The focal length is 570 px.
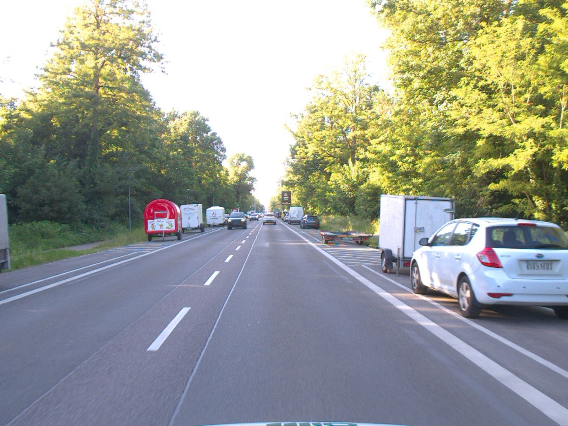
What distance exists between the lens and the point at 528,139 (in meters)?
28.0

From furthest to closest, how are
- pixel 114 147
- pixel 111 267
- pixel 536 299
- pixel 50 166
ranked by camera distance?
pixel 114 147 > pixel 50 166 > pixel 111 267 > pixel 536 299

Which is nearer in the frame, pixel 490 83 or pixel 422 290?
pixel 422 290

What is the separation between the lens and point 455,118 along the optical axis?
26.0m

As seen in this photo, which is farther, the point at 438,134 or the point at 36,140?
the point at 36,140

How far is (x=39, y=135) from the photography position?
4585cm

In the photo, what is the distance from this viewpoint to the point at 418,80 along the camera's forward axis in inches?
1113

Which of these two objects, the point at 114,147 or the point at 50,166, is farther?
the point at 114,147

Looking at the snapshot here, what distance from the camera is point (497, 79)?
1005 inches

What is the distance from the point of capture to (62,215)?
36184mm

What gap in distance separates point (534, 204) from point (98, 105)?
27983 mm

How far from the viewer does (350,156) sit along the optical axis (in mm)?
78890

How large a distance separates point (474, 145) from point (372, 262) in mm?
11806

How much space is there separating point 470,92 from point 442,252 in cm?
1999

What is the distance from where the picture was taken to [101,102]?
3921 cm

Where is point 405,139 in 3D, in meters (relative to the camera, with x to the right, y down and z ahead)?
(8.38, -4.85, 39.50)

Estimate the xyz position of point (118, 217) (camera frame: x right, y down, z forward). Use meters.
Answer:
(-15.45, 0.37, 53.52)

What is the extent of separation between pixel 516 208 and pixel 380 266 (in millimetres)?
12527

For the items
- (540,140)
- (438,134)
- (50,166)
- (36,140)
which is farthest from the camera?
(36,140)

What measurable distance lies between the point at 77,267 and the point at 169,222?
1722 cm

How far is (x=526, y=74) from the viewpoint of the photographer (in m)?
25.9

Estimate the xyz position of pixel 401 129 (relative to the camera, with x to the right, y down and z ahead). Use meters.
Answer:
(8.14, -5.50, 39.61)

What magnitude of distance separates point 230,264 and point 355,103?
196 feet
